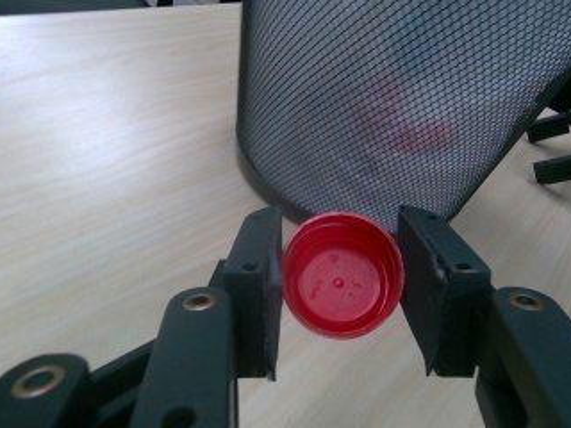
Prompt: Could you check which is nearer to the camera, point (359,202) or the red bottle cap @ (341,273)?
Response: red bottle cap @ (341,273)

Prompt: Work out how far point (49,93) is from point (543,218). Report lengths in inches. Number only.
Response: 16.3

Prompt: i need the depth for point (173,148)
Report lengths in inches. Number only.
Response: 11.3

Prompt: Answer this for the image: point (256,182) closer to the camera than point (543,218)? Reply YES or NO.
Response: YES.

